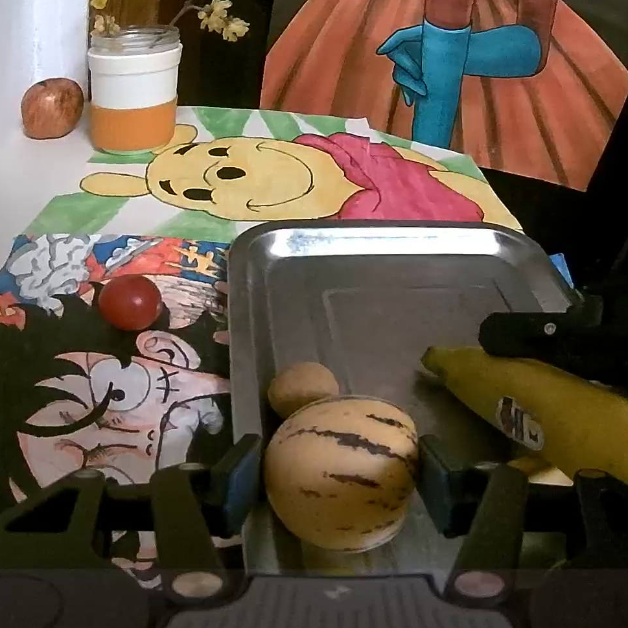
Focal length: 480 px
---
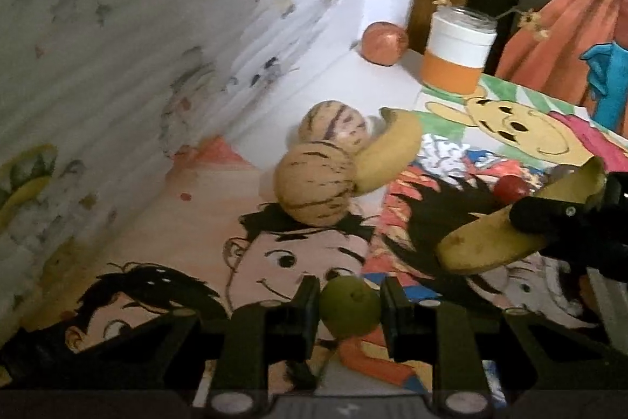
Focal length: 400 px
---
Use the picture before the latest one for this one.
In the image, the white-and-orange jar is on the left.
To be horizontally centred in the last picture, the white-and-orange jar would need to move left.
